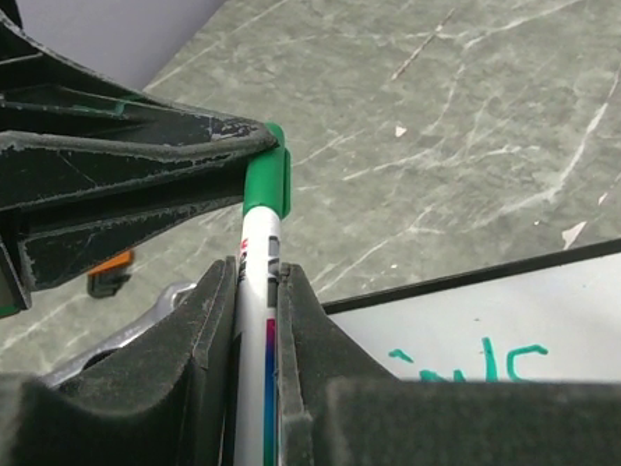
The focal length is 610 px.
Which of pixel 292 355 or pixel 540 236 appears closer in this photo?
pixel 292 355

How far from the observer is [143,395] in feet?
0.239

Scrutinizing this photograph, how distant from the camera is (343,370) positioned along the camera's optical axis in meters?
0.086

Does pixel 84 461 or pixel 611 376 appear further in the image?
pixel 611 376

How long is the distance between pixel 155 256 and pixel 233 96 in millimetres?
198

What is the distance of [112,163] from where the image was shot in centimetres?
15.9

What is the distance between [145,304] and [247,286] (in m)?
0.466

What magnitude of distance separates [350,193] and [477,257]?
0.129m

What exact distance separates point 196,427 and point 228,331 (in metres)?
0.039

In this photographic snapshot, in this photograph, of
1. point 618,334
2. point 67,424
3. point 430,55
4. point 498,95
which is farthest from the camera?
point 430,55

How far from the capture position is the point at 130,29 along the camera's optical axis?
2.352 ft

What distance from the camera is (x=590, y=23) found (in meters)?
0.548

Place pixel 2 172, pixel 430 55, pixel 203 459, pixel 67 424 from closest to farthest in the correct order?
pixel 67 424 → pixel 203 459 → pixel 2 172 → pixel 430 55

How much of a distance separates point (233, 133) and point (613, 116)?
0.425 metres

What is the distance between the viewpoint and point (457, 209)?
50.9 centimetres

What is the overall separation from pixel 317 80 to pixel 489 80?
0.572ft

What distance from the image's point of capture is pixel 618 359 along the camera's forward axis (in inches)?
10.50

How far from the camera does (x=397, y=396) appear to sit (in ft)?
0.112

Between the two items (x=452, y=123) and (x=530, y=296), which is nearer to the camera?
(x=530, y=296)

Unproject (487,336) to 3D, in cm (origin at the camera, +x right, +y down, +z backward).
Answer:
(8.0, 4.7, -28.0)

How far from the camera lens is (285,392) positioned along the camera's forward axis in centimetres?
7.6

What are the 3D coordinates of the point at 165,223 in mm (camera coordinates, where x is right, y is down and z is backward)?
(-44, -3, -180)

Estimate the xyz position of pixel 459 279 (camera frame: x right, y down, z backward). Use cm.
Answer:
(6.7, 2.1, -28.0)
